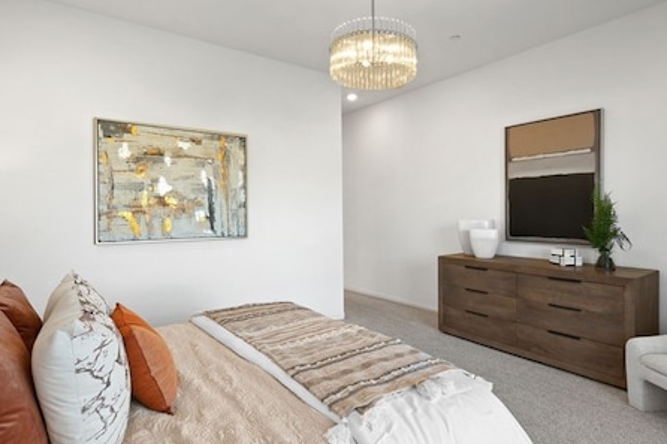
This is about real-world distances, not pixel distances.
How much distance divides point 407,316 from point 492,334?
1287mm

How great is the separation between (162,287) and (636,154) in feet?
13.5

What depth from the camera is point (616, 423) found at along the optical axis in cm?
220

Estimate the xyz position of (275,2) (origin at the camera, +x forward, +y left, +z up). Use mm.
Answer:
(2981, 422, 1658)

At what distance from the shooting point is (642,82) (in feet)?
9.84

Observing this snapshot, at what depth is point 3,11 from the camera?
2875mm

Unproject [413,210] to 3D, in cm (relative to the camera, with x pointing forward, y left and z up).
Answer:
(513, -108, 16)

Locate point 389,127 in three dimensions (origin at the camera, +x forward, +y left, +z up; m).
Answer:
(5.49, -0.82, 1.33)

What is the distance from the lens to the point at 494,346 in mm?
3508

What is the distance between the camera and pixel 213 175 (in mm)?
3678

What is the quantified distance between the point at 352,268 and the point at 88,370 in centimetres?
533

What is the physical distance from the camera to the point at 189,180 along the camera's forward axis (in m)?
3.55

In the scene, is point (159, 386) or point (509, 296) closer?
point (159, 386)

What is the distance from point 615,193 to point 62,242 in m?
4.44

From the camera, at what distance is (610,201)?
3.19m

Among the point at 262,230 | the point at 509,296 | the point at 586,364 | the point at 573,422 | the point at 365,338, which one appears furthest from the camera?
the point at 262,230

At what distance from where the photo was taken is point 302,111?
4.25 meters

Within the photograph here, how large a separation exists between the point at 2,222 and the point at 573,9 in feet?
14.9

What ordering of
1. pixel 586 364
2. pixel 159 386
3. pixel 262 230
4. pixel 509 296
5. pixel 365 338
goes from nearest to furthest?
pixel 159 386 → pixel 365 338 → pixel 586 364 → pixel 509 296 → pixel 262 230

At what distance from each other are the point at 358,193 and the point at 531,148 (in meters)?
2.87

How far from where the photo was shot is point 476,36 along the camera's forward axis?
3477 millimetres

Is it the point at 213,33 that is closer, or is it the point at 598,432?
the point at 598,432

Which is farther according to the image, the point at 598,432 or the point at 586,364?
the point at 586,364
